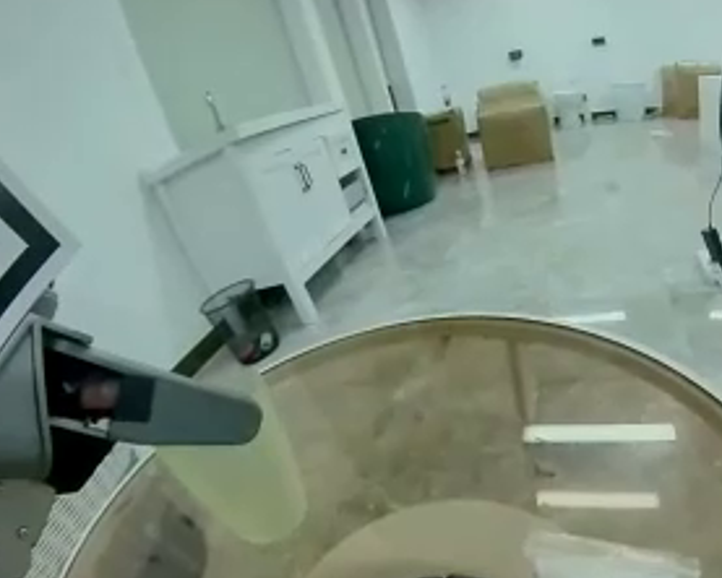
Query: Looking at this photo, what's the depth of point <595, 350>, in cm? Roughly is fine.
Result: Depth: 31 cm.
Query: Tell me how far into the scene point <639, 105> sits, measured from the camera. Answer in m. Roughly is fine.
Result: It's roughly 4.33 m from the lens.
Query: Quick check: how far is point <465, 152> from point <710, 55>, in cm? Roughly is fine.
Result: My estimate is 373 cm.
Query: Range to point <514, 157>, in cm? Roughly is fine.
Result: The camera is 317 cm from point <514, 157>.
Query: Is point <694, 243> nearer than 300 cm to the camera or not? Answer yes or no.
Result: yes
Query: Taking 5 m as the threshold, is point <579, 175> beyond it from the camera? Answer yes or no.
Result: no
